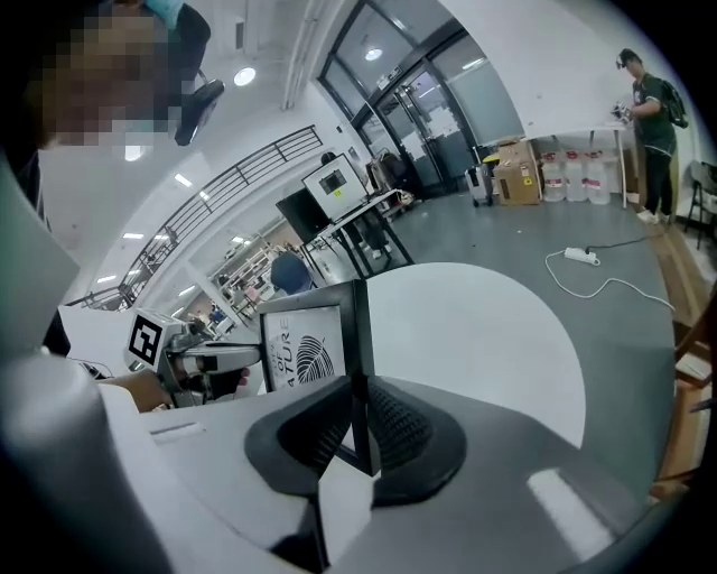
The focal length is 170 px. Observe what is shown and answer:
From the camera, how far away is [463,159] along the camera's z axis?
2.32 meters

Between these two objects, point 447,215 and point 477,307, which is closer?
point 477,307

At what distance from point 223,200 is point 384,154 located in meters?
4.34

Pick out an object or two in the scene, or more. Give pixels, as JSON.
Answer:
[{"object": "bystander", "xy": [651, 85]}]

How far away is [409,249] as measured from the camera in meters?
2.09

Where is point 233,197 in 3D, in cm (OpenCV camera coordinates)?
(-323.9, -245.3, 350.7)

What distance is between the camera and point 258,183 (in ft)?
11.97

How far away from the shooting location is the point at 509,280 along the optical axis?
20.9 centimetres

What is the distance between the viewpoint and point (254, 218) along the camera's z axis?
438.7cm

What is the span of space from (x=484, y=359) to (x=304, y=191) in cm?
183.3

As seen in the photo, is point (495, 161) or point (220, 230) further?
point (220, 230)

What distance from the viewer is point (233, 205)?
357.5 cm

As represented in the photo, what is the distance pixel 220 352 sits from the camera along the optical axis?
16.8 centimetres

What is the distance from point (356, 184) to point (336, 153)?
4.42 meters

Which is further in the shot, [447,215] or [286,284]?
[447,215]

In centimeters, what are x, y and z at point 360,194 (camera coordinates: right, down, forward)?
(2.2, -84.0, 134.4)

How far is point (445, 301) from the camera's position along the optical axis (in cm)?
26.4

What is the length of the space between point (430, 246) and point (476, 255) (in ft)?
2.04
